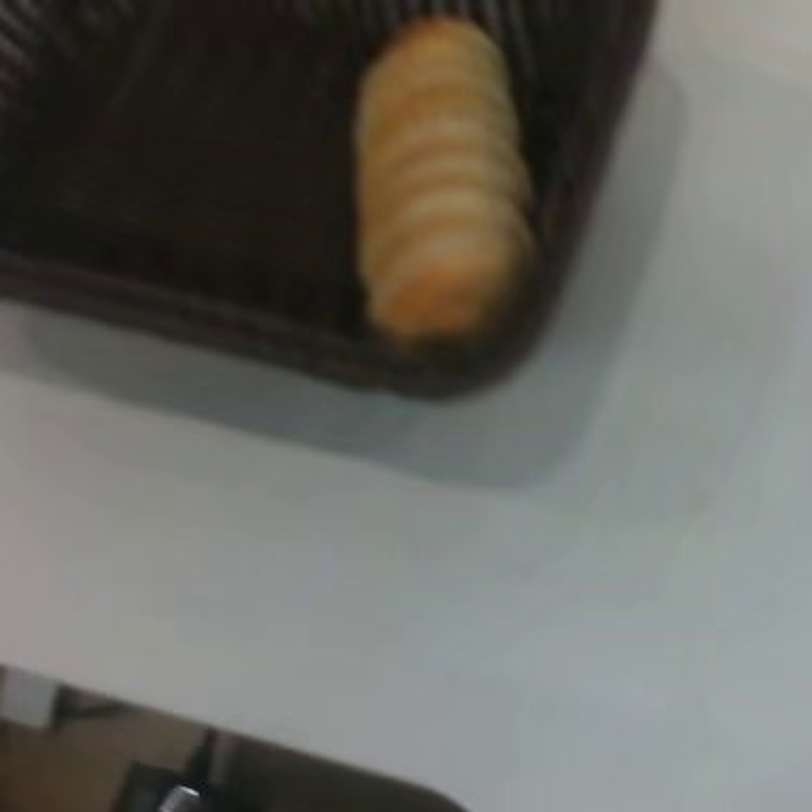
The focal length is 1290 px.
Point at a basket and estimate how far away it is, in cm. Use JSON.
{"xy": [160, 213], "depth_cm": 53.4}
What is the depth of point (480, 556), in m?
0.480
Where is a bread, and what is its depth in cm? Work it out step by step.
Pixel: (444, 174)
Endpoints: (354, 185), (528, 180)
Apparent size = sqrt((528 - 354)**2 + (185 - 180)**2) = 174 px
Physical size ~ 6.3 cm
Distance = focal length * physical size / apparent size = 1290 * 6.3 / 174 = 46.7 cm
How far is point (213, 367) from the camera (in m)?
0.517
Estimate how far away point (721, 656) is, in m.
0.458
